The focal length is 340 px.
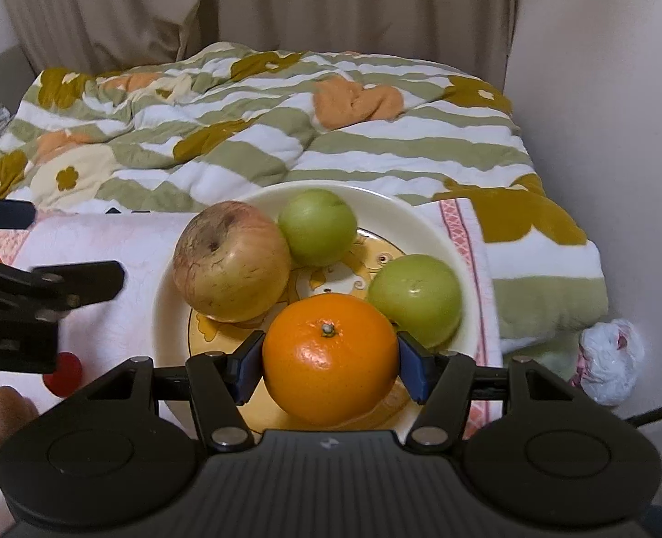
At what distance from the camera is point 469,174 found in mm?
587

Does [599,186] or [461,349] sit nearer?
[461,349]

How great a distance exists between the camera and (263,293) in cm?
18.4

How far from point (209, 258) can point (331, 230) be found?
0.253 ft

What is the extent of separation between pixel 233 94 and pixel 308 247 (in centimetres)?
78.9

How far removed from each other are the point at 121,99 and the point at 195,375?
1088 mm

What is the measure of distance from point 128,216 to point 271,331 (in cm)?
26.9

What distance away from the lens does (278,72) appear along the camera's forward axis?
892 mm

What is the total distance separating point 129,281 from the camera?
244mm

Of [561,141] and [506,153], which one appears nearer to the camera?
[506,153]

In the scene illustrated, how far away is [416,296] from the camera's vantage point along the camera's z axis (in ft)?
0.570

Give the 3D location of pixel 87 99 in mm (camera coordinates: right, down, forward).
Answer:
(-760, -520, 765)

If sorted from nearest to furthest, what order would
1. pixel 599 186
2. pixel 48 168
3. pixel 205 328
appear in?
pixel 205 328
pixel 599 186
pixel 48 168

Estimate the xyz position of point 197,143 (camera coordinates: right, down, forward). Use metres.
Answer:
(-0.283, -0.264, 0.651)

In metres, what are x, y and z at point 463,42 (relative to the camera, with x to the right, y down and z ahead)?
(0.507, -0.855, 1.018)

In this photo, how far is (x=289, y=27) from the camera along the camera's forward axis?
1.059 metres

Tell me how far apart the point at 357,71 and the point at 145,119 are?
2.020ft

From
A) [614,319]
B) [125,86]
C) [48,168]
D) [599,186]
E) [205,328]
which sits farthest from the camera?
[125,86]

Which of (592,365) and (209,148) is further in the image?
(209,148)

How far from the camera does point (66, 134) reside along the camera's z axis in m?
0.712

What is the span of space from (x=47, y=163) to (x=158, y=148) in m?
0.356

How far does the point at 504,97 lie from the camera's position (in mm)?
831

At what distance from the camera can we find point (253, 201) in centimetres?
24.8
